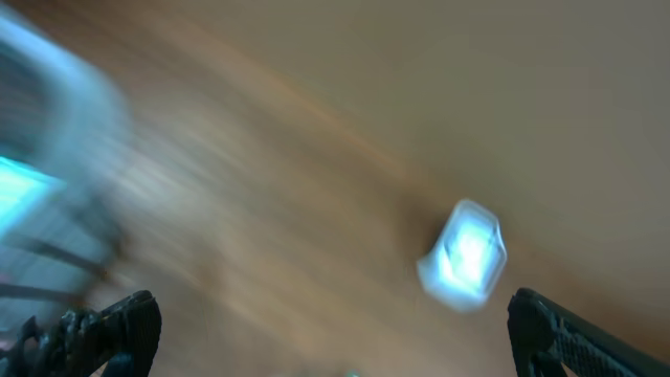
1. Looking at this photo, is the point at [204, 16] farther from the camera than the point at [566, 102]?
Yep
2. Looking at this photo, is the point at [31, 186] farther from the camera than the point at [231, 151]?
Nope
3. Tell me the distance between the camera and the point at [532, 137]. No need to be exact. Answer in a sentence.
The z-distance from the camera to the point at [532, 137] is 19 in.
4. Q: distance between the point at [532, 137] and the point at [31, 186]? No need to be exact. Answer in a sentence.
As the crow flies, the point at [532, 137] to the point at [31, 186] is 26 in.
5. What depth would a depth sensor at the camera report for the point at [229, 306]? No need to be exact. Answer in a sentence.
The distance between the lens and the point at [229, 306] is 18 in.
